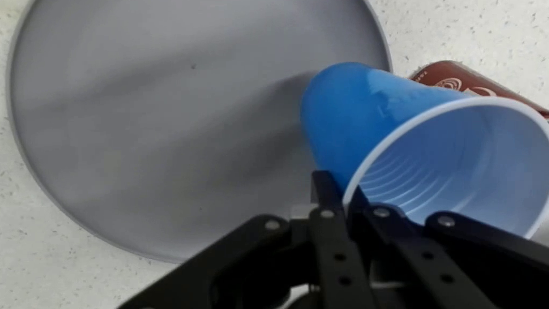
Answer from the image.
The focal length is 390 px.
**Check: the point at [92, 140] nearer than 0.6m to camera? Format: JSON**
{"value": true}

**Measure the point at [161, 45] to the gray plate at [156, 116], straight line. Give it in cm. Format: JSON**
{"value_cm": 5.2}

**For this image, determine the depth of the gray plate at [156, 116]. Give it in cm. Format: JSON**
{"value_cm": 28.0}

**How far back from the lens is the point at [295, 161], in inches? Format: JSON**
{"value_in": 12.5}

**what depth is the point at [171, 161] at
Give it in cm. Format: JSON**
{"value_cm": 30.1}

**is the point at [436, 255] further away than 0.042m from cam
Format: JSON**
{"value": true}

